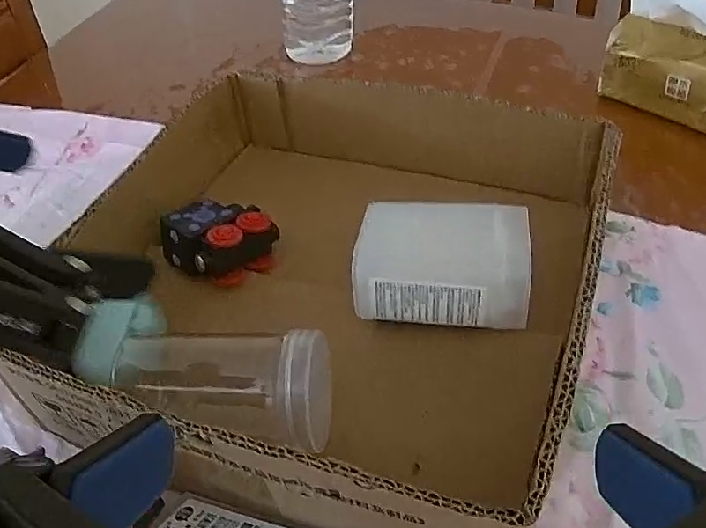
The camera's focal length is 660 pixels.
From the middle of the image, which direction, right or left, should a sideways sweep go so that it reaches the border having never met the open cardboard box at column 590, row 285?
left
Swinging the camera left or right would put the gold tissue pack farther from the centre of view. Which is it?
left
